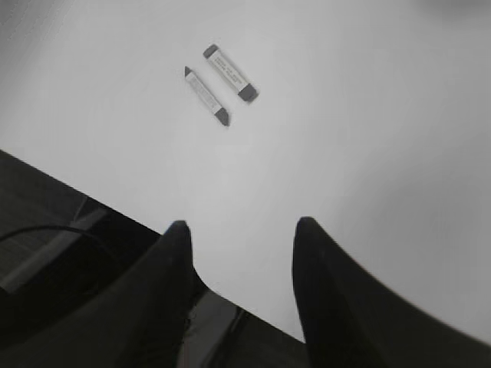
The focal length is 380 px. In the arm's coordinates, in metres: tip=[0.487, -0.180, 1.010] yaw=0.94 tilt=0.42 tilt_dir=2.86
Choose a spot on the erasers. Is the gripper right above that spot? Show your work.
Erasers: pixel (231, 73)
Going straight down, the gripper lands at: (276, 187)
Offset right in the image ≈ -0.040 m
Offset up in the image ≈ 0.106 m
Image right, in the arm's axes = (cos(yaw), sin(yaw)) = (cos(0.94), sin(0.94)) = (0.590, 0.808)
Image up, in the arm's axes = (-sin(yaw), cos(yaw)) = (-0.808, 0.590)
Move = offset right × image right + offset up × image up = -0.040 × (0.590, 0.808) + 0.106 × (-0.808, 0.590) = (-0.109, 0.030) m
Goal = tip + move = (0.487, -0.180) + (-0.109, 0.030) = (0.378, -0.150) m
Distance to move = √((-0.109)² + 0.030²) = 0.113 m
Lined up (within 0.02 m)? 0.113 ≥ 0.02, so no
